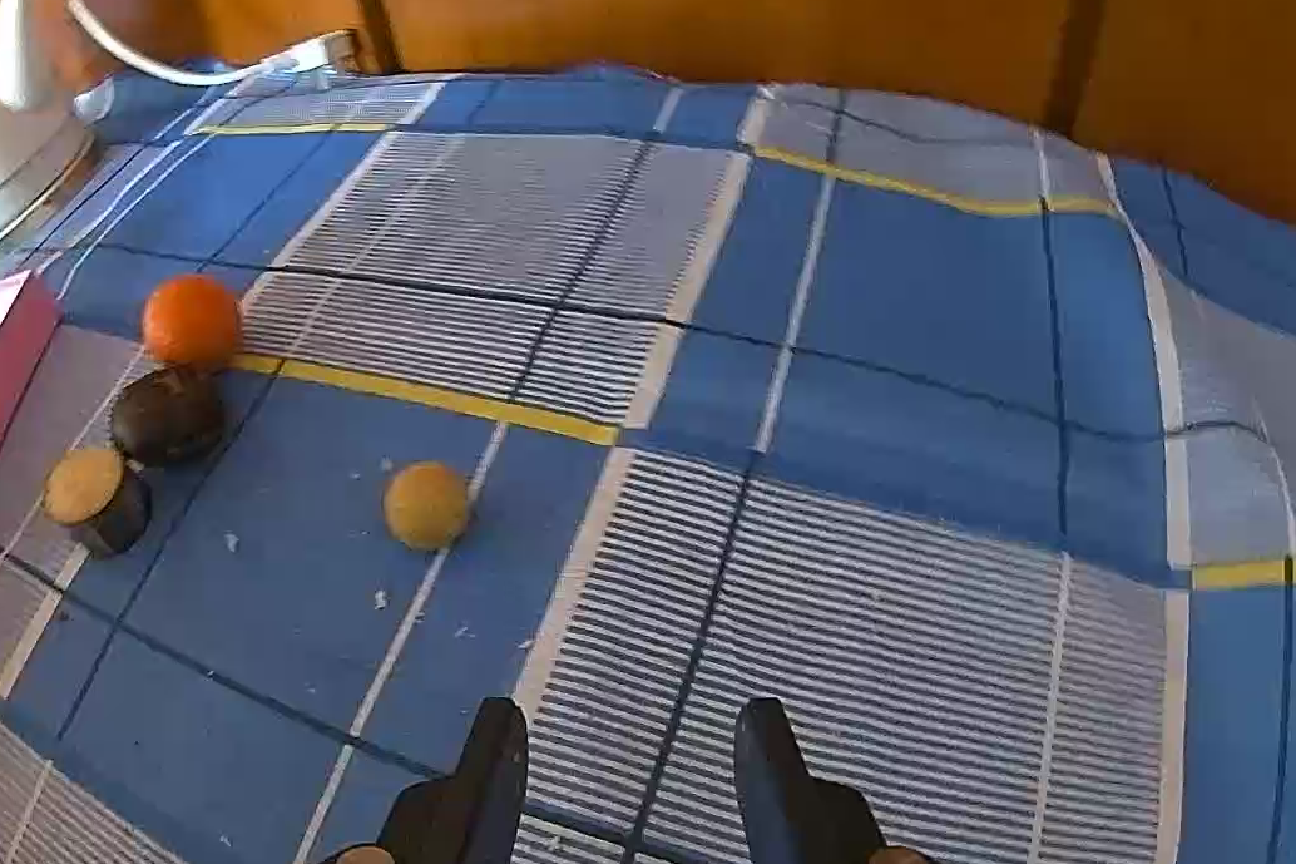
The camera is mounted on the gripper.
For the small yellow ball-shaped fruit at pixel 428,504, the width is 2.5 cm.
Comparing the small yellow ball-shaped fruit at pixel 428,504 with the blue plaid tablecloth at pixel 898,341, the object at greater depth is the blue plaid tablecloth.
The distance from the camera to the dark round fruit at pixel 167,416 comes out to 22.4 cm.
